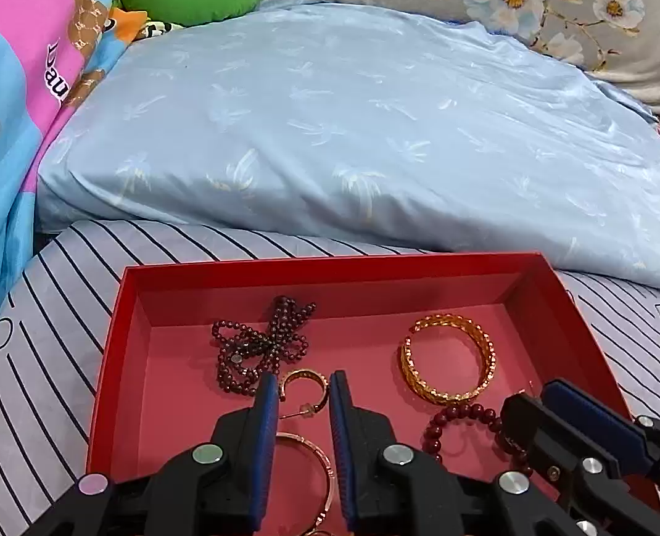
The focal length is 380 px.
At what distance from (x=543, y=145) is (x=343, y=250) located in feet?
0.96

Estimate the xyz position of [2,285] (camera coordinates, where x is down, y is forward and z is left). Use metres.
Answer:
(0.010, 0.210, 0.248)

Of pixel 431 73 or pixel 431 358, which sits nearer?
pixel 431 358

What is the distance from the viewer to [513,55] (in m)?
0.71

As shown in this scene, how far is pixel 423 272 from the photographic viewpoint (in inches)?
8.02

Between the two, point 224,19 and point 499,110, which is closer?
point 499,110

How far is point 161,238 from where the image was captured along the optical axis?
247mm

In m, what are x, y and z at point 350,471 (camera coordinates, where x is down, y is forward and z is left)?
(0.044, 0.074, -0.005)

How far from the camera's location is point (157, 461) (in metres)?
0.15

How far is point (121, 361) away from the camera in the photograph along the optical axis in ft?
0.48

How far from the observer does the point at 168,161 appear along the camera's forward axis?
25.5 centimetres

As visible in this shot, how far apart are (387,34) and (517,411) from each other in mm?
741

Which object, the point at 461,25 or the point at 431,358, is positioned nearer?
the point at 431,358

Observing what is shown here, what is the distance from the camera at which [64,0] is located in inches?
9.55

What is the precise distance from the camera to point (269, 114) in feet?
1.03

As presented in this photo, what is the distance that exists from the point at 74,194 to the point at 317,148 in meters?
0.20

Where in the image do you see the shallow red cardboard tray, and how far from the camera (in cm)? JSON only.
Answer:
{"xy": [432, 265], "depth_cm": 20.1}

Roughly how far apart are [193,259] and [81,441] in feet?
0.44
